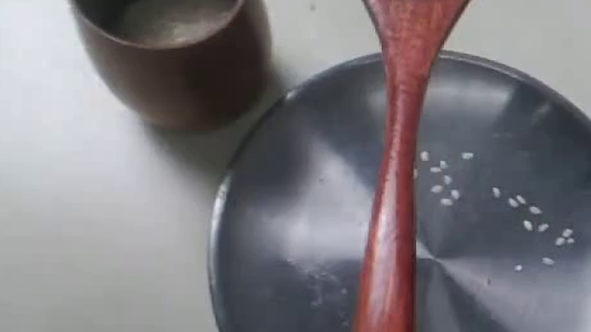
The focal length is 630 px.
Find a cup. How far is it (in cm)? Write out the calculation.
Pixel: (198, 83)
Edges: (82, 38), (269, 38)
Size in pixels = 269 - 82 = 187 px
Physical size ≈ 7.0 cm
Distance from the camera = focal length × physical size / size in pixels = 630 × 7.0 / 187 = 23.6 cm
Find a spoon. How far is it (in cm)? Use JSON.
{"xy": [416, 15], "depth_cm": 13.8}
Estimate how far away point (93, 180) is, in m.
0.284
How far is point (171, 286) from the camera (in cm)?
27.5
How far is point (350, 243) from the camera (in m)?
0.290
